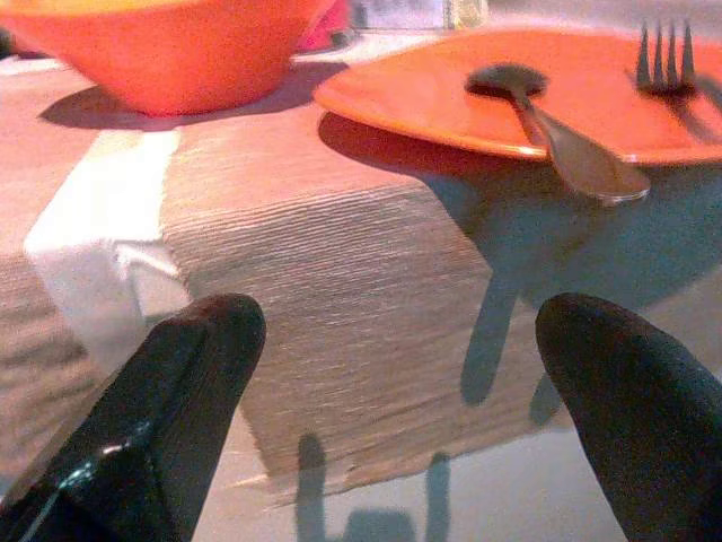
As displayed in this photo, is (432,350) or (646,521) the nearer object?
(646,521)

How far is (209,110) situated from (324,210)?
5.48 inches

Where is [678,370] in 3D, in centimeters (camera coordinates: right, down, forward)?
(4.6, 1.5, 6.8)

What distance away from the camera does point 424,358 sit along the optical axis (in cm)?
21.1

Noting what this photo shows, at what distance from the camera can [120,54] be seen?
214mm

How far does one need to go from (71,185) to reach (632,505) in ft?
0.670

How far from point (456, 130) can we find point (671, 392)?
0.105m

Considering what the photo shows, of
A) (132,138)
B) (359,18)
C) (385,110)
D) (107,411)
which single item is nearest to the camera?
(107,411)

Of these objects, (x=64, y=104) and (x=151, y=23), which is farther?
(x=64, y=104)

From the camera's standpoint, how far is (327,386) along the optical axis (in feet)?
0.669

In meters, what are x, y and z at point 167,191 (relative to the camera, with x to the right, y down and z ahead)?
(-0.072, -0.029, 0.167)

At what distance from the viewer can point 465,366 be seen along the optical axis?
220 mm

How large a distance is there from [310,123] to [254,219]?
8.4 centimetres

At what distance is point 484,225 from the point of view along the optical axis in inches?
6.89

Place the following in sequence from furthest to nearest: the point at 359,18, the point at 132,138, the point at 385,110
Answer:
1. the point at 359,18
2. the point at 132,138
3. the point at 385,110

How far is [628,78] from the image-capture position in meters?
0.204

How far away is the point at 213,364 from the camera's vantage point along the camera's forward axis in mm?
74

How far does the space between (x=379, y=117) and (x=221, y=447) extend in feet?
0.367

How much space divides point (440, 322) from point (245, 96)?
0.170m

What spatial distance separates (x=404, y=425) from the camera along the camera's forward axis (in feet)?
0.751

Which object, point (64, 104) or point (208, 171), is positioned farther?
point (64, 104)

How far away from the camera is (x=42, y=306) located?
151mm

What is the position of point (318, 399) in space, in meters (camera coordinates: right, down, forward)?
(-0.021, 0.058, 0.206)
